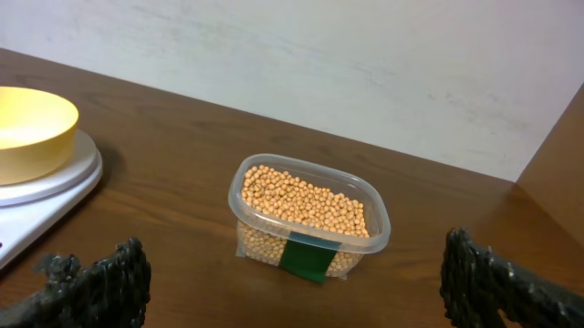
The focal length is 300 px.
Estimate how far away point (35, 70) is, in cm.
54.4
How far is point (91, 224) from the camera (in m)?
0.289
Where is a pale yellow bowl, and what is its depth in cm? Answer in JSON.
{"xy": [39, 115], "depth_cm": 30.3}
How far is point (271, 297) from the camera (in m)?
0.268
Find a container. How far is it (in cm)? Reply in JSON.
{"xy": [260, 226], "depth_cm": 25.2}
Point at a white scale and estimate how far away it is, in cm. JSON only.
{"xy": [37, 200], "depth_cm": 26.5}
